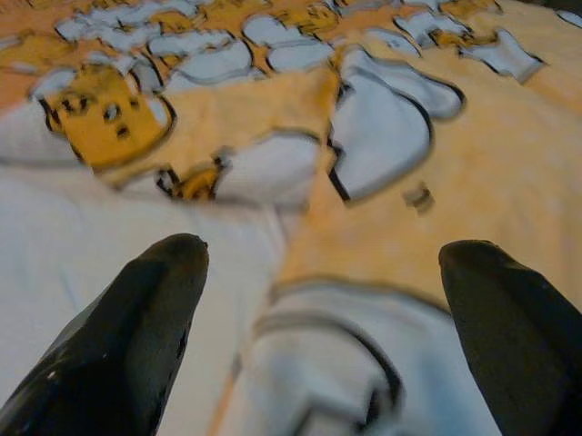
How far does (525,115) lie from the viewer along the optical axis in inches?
11.76

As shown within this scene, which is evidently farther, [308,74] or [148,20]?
[148,20]

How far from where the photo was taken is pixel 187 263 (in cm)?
9.0

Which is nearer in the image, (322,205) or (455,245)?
(455,245)

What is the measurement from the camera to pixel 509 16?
606 mm

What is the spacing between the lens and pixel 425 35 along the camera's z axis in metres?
0.542

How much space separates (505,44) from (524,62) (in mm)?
58

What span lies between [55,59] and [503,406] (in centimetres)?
65.9

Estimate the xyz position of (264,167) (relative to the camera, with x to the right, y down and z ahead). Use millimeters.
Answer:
(-23, -40, 291)

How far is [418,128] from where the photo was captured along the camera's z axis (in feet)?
0.974

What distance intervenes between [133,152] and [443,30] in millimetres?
489

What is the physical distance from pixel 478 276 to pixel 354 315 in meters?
0.141

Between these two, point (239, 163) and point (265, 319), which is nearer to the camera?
point (265, 319)

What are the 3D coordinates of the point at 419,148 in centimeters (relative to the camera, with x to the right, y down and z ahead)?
(9.7, -5.5, 28.7)

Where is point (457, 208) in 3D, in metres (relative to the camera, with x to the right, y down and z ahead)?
(0.112, -0.007, 0.254)

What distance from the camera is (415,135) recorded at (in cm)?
29.2

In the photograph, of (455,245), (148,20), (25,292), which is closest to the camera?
(455,245)

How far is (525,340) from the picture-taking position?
0.067 m

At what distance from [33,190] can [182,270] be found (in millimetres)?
330

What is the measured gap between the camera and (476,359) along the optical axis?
8.5 centimetres

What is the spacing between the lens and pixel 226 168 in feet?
0.994

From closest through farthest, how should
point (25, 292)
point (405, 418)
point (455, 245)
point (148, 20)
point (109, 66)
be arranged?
point (455, 245) → point (405, 418) → point (25, 292) → point (109, 66) → point (148, 20)

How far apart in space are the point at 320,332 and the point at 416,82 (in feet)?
0.768
